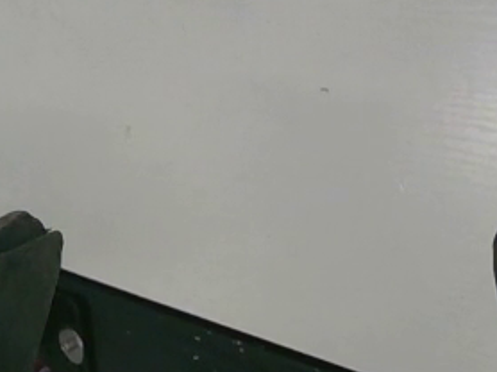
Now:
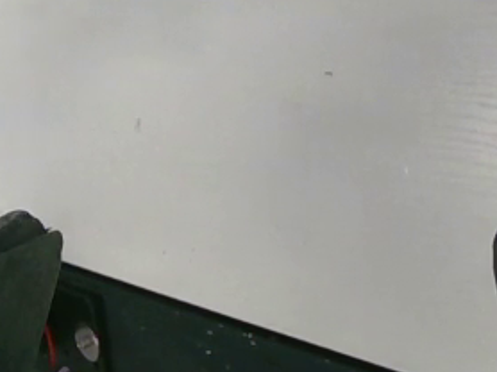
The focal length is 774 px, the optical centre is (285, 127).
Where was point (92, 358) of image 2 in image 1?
[76, 360]
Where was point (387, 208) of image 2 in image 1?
[380, 223]
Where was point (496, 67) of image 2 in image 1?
[493, 91]
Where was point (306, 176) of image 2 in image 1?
[300, 189]
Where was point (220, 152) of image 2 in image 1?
[213, 163]
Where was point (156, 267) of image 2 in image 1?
[144, 272]
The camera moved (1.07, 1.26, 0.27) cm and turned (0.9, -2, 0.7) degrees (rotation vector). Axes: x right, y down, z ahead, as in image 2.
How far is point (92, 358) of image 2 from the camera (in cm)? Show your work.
In image 1: (76, 360)
Lens distortion: small
Corrected for the turn = (76, 360) rotated by (-0.9, 2, -0.7) degrees = (107, 374)
Disparity in y = 374 - 358 = 16 px
Pixels from centre = 374 - 127 = 247 px
Depth = (focal length * move down - pixels from centre * move ahead) / disparity = (774 * 1.26 - 247 * 0.27) / 16 = (975.24 - 66.69) / 16 = 908.55 / 16 = 56.8 cm
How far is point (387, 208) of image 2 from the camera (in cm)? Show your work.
In image 1: (380, 223)
Lens distortion: small
Corrected for the turn = (380, 223) rotated by (-0.9, 2, -0.7) degrees = (409, 235)
Disparity in y = 235 - 208 = 27 px
Pixels from centre = 235 - 127 = 108 px
Depth = (focal length * move down - pixels from centre * move ahead) / disparity = (774 * 1.26 - 108 * 0.27) / 27 = (975.24 - 29.16) / 27 = 946.08 / 27 = 35.0 cm
